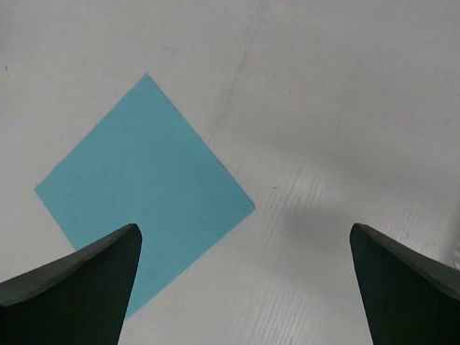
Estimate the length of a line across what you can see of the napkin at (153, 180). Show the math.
Actual size ~ 20.0 cm
Endpoints: (74, 248), (202, 140)
Size in the image = sqrt((202 - 74)**2 + (248 - 140)**2) = 167 px
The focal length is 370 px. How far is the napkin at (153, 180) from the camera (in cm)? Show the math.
Depth = focal length * actual size / size in the image = 370 * 20.0 / 167 = 44.3 cm
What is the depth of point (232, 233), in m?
0.383
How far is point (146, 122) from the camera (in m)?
0.413
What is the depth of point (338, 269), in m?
0.356
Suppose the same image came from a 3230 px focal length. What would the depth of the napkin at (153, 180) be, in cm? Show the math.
Depth = focal length * actual size / size in the image = 3230 * 20.0 / 167 = 386.8 cm
